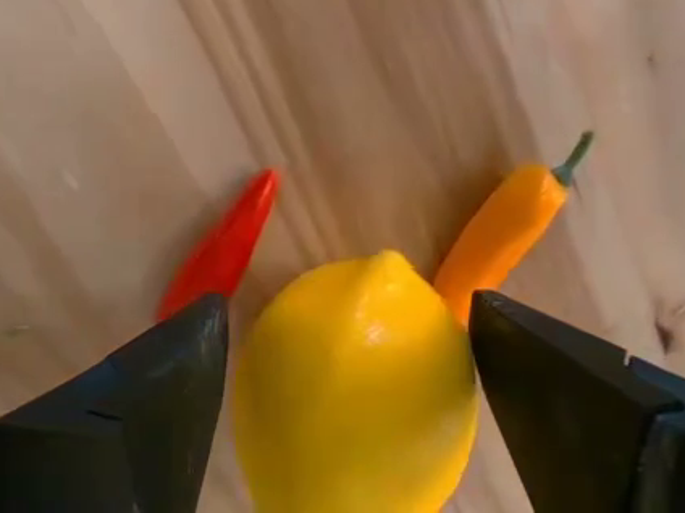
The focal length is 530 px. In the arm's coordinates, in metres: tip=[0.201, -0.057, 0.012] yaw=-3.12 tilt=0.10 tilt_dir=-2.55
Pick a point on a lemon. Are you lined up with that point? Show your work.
Lemon: pixel (353, 376)
Where the gripper would land: (360, 313)
Gap right in the picture ~ -0.005 m
Gap up in the picture ~ -0.004 m
Picture right, in the arm's axes = (cos(yaw), sin(yaw)) = (cos(-3.12), sin(-3.12)) = (-1.000, -0.022)
Picture up, in the arm's axes = (-sin(yaw), cos(yaw)) = (0.022, -1.000)
Move = gap right * picture right + gap up * picture up = -0.005 * (-1.000, -0.022) + (-0.004) * (0.022, -1.000) = (0.005, 0.004) m
New position = tip + move = (0.201, -0.057) + (0.005, 0.004) = (0.206, -0.053) m
Length of the move = sqrt(0.005**2 + 0.004**2) = 0.006 m
Lined up (within 0.02 m)? 0.006 < 0.02, so yes
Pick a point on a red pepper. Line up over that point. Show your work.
Red pepper: pixel (220, 247)
Where the gripper would land: (360, 313)
Gap right in the picture ~ -0.030 m
Gap up in the picture ~ 0.010 m
Picture right, in the arm's axes = (cos(yaw), sin(yaw)) = (cos(-3.12), sin(-3.12)) = (-1.000, -0.022)
Picture up, in the arm's axes = (-sin(yaw), cos(yaw)) = (0.022, -1.000)
Move = gap right * picture right + gap up * picture up = -0.030 * (-1.000, -0.022) + 0.010 * (0.022, -1.000) = (0.030, -0.009) m
New position = tip + move = (0.201, -0.057) + (0.030, -0.009) = (0.231, -0.066) m
Length of the move = sqrt(0.030**2 + (-0.009)**2) = 0.031 m
Lined up before moving (within 0.02 m)? 0.031 >= 0.02, so no
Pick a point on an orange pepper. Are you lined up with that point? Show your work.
Orange pepper: pixel (504, 231)
Where the gripper would land: (360, 313)
Gap right in the picture ~ 0.035 m
Gap up in the picture ~ 0.012 m
Picture right, in the arm's axes = (cos(yaw), sin(yaw)) = (cos(-3.12), sin(-3.12)) = (-1.000, -0.022)
Picture up, in the arm's axes = (-sin(yaw), cos(yaw)) = (0.022, -1.000)
Move = gap right * picture right + gap up * picture up = 0.035 * (-1.000, -0.022) + 0.012 * (0.022, -1.000) = (-0.035, -0.013) m
New position = tip + move = (0.201, -0.057) + (-0.035, -0.013) = (0.166, -0.070) m
Length of the move = sqrt((-0.035)**2 + (-0.013)**2) = 0.037 m
Lined up (within 0.02 m)? 0.037 >= 0.02, so no
